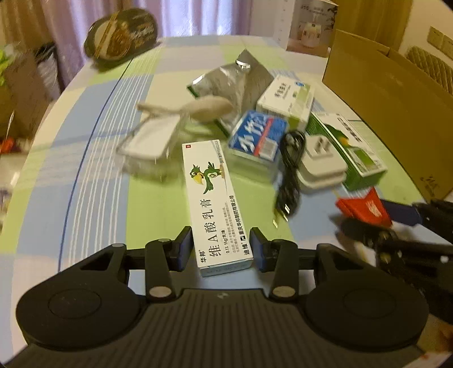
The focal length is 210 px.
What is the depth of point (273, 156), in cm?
19.8
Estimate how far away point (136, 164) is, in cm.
19.6
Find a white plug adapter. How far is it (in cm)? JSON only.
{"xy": [323, 168], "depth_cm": 19.7}
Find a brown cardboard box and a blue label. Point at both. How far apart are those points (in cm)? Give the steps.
Brown cardboard box: pixel (361, 70), depth: about 27.2 cm
Blue label: pixel (258, 136), depth: about 21.4 cm
Offset across the image: about 24.8 cm
Depth offset = 27.2 - 21.4 = 5.8 cm
Distance = sqrt(offset across the image^2 + depth offset^2) = sqrt(24.8^2 + 5.8^2) = 25.5 cm
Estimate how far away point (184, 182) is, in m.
0.211
